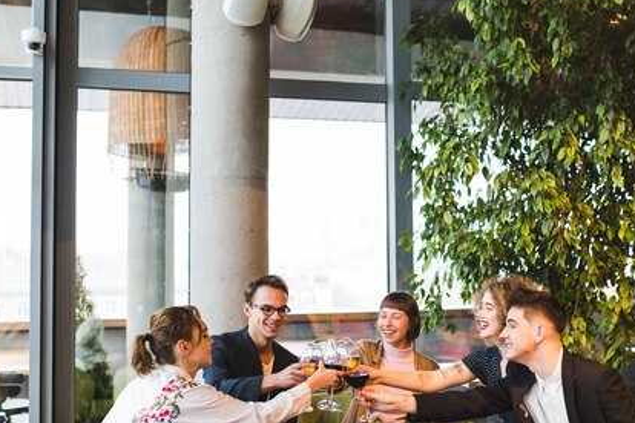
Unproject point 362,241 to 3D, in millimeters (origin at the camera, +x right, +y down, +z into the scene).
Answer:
(269, 177, 5518)

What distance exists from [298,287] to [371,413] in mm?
1903

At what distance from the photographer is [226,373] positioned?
3882 mm

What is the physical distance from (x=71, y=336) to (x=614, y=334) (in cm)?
282

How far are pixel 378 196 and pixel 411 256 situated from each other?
411 mm

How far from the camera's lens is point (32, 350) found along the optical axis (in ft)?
16.1

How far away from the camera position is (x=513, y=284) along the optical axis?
3.98 meters

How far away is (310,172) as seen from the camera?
546 cm

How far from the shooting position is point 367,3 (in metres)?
5.61

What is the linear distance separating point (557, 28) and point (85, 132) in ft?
8.32

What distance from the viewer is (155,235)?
518cm

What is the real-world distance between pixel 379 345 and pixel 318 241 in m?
1.24

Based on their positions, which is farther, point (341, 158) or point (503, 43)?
point (341, 158)

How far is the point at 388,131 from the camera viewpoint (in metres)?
5.54

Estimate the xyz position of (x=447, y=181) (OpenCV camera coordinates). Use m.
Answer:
(0.68, -0.16, 4.82)

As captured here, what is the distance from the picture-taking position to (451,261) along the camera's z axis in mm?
4829

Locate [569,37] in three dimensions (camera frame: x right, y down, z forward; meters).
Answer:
(1.23, -0.85, 4.48)

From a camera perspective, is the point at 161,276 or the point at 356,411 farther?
the point at 161,276

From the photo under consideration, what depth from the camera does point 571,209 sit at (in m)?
4.48

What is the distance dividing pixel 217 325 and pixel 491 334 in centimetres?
144
